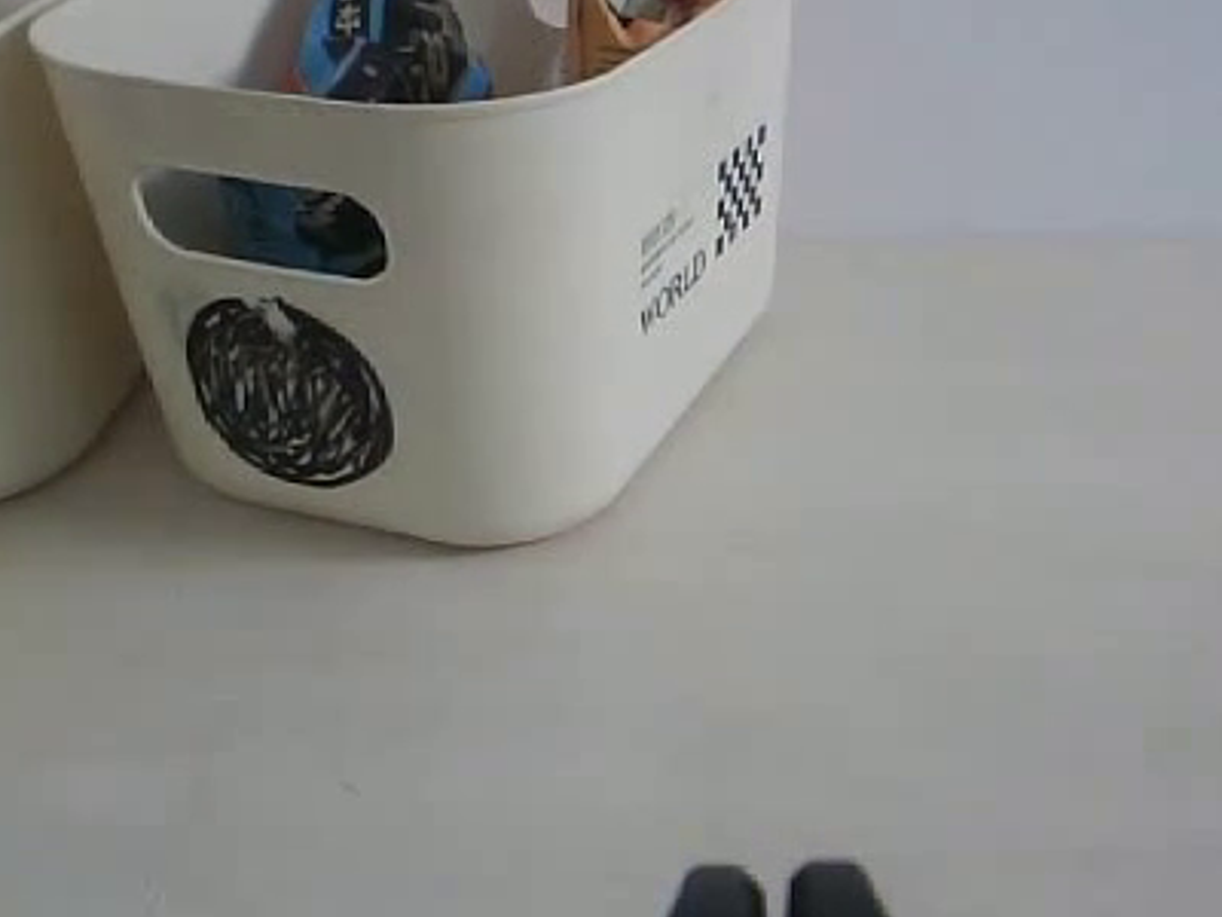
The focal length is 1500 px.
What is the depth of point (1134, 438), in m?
0.526
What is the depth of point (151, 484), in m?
0.499
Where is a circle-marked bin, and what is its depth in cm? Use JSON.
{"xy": [471, 398], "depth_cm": 42.8}
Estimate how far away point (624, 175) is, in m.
0.419
